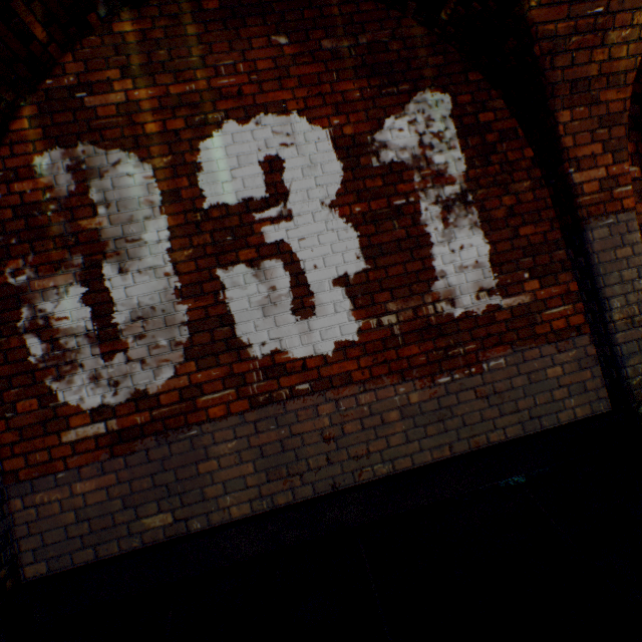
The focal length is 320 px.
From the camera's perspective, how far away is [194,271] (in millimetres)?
2416

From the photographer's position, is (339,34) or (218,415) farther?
(339,34)

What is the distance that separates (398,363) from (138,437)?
78.7 inches

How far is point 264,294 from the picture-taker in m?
2.46

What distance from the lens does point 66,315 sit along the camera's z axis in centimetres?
231

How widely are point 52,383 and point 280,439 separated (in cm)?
167

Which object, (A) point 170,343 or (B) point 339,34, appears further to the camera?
(B) point 339,34

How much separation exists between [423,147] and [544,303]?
163 cm

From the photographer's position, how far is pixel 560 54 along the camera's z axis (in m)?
2.34

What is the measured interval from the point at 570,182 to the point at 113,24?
12.3 ft

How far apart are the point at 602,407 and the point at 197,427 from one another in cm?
325

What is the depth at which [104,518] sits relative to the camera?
226cm

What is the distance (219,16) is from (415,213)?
221cm

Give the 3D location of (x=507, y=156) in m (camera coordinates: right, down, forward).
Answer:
(1.57, -1.39, 2.71)

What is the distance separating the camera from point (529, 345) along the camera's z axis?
8.64 feet

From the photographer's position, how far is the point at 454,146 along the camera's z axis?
267cm

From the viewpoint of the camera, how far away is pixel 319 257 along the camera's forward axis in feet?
8.24

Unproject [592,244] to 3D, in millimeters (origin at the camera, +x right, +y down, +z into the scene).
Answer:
(2125, -601, 2514)

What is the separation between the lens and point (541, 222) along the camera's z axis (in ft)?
8.88

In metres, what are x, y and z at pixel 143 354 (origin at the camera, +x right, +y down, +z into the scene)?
(-1.29, 0.25, 2.35)
